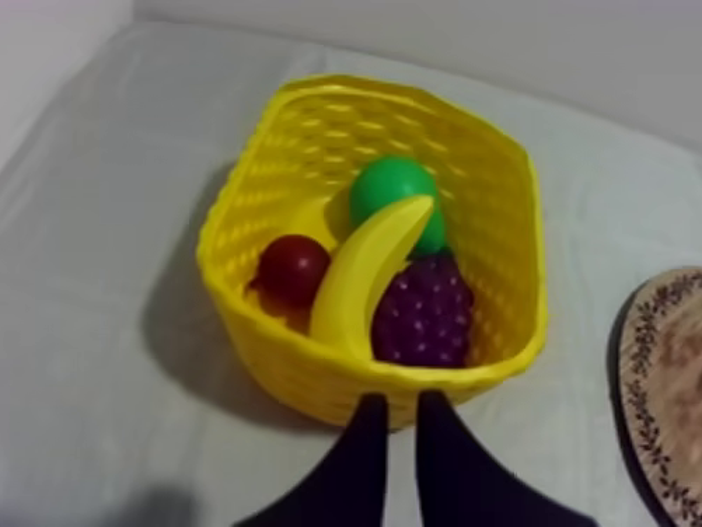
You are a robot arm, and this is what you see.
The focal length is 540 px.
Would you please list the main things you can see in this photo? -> A yellow basket holding a banana, purple grapes, a round green item and a round red item, with part of a round, patterned object and dark gripper fingers at the edges.
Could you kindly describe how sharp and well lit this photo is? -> The photo is somewhat blurry and softly lit, with visible shadows.
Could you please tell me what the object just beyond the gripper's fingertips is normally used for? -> Holding or carrying things
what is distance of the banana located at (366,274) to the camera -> 331 millimetres
